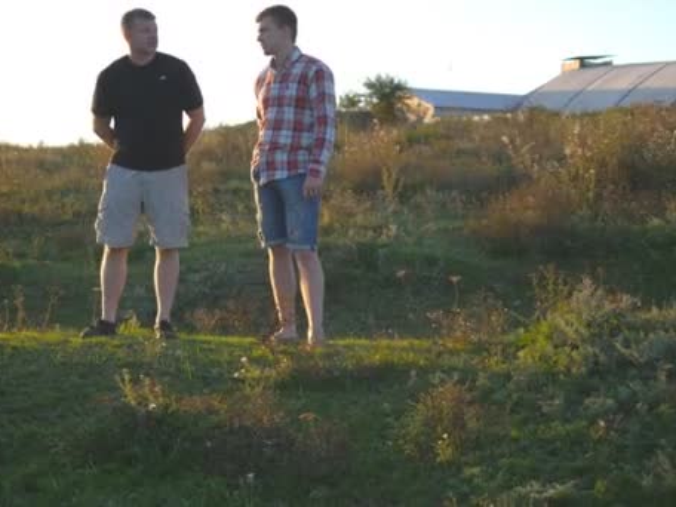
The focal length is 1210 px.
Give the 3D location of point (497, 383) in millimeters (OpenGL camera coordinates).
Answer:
(731, -596, -5563)

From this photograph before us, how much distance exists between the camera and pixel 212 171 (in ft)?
53.1

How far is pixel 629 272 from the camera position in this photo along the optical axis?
11063 mm

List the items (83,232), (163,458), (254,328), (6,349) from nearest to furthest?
(163,458) → (6,349) → (254,328) → (83,232)

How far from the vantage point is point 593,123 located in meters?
16.1

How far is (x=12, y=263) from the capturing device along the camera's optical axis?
11.5 m

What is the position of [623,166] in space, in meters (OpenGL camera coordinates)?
(3.12, 0.95, -13.29)

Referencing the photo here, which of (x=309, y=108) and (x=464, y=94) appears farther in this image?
(x=464, y=94)

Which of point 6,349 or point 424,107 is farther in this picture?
point 424,107

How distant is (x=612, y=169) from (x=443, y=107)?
103 ft

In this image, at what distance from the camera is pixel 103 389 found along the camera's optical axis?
577 centimetres

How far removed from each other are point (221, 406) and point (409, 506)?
1.08 m

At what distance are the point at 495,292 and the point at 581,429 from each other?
5.62 meters

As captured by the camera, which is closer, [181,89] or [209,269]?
[181,89]

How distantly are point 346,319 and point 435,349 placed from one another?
3.80 meters

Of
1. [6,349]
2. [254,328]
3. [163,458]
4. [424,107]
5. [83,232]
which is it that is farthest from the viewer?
[424,107]

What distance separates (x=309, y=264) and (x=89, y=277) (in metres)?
4.88

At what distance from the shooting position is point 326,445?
195 inches

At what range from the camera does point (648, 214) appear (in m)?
12.3

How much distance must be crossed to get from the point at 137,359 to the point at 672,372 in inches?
104

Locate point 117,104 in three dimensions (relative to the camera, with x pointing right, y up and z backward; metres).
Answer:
(-1.31, 0.89, -7.13)

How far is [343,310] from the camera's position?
10.5 metres

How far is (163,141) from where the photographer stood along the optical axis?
7118 millimetres
